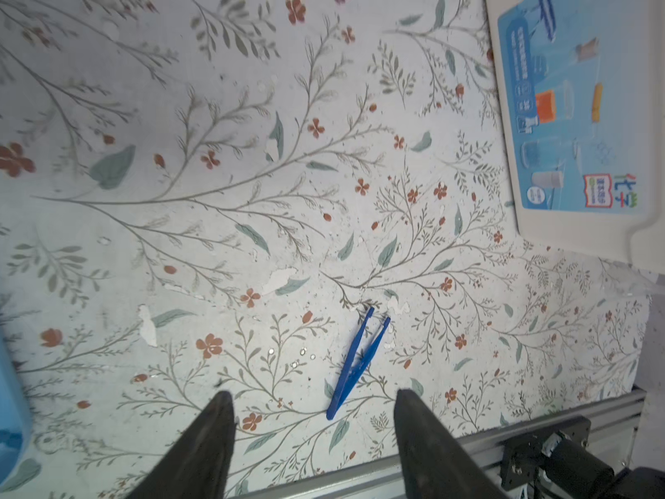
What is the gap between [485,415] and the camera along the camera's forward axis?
0.38 metres

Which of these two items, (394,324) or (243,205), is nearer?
(243,205)

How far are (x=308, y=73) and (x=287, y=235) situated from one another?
0.12m

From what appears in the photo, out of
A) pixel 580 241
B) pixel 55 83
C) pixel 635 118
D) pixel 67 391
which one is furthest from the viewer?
pixel 580 241

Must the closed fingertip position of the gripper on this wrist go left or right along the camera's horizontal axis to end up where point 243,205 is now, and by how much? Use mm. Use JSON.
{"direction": "left", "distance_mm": 64}

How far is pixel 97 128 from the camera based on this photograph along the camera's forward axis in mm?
168

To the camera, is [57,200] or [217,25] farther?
[217,25]

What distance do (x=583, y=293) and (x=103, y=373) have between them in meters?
0.59

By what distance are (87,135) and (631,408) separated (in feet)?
2.90

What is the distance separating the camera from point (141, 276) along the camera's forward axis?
0.623 ft

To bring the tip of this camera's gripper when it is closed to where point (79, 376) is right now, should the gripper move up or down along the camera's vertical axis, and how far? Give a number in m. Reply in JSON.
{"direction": "down", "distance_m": 0.031}

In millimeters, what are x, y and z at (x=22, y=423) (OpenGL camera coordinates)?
(-191, -101, -162)

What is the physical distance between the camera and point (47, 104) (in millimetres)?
157

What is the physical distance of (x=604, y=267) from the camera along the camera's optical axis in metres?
0.45

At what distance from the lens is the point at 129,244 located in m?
0.18

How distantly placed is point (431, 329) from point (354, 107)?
23.0 cm

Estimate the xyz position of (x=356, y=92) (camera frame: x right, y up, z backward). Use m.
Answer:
(0.019, 0.126, -0.239)

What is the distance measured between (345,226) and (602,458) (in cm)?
66.7

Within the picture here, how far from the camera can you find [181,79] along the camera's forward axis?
0.603 feet

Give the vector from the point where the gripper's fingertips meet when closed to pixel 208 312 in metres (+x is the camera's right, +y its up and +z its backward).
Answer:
(-0.091, 0.005, -0.118)

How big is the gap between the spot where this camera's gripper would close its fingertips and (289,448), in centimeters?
21.0

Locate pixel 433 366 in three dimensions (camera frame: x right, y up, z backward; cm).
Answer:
(11.4, -12.5, -32.5)

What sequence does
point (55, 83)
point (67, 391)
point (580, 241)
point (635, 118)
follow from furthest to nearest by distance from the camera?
point (580, 241), point (635, 118), point (67, 391), point (55, 83)

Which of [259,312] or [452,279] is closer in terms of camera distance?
[259,312]

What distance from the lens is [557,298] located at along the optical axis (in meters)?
0.41

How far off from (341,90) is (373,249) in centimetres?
13.4

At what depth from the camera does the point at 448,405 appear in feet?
1.13
